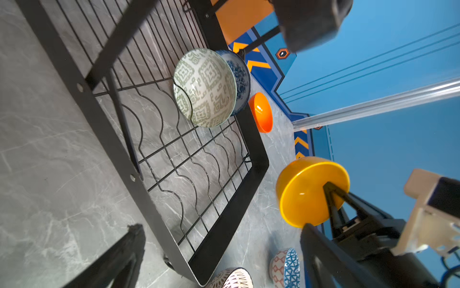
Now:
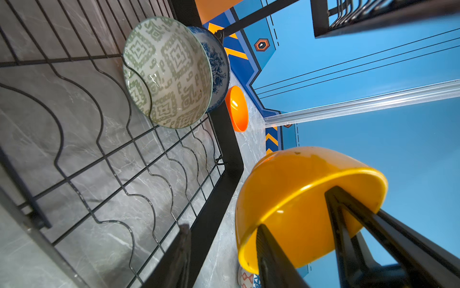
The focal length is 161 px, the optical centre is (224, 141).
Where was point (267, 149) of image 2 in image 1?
[297, 152]
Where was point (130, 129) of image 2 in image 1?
[179, 128]
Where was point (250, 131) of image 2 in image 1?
[277, 134]
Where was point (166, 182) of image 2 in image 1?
[204, 171]
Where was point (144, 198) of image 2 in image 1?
[189, 180]
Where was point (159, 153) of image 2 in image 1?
[197, 148]
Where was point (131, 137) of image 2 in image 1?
[180, 134]
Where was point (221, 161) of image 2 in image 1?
[248, 159]
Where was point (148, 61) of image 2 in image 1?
[189, 79]
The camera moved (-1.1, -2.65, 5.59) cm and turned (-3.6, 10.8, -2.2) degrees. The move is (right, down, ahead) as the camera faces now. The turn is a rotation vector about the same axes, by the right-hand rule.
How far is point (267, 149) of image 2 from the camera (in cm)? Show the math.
Match in image 1: (297, 152)
Lens distortion: small
Without the rotation = (297, 152) rotated by (3.6, -10.8, 2.2) degrees = (263, 144)
Disparity in y = 144 − 149 = -5 px, too small to triangulate
Depth ≈ 88.5 cm
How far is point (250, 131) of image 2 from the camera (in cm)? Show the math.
Match in image 1: (277, 134)
Lens distortion: small
Without the rotation = (277, 134) rotated by (3.6, -10.8, 2.2) degrees = (246, 126)
Disparity in y = 126 − 131 = -5 px, too small to triangulate
Depth ≈ 64.1 cm
